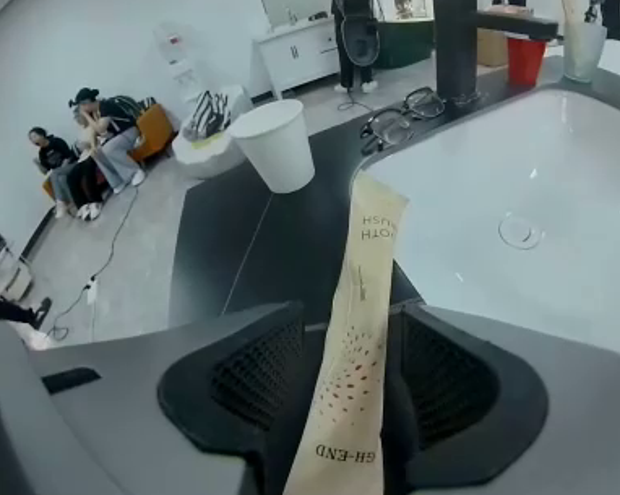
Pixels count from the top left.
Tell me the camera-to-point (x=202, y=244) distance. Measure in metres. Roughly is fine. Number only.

0.27

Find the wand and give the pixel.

can't see any wand

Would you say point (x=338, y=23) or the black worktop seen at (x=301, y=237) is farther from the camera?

point (x=338, y=23)

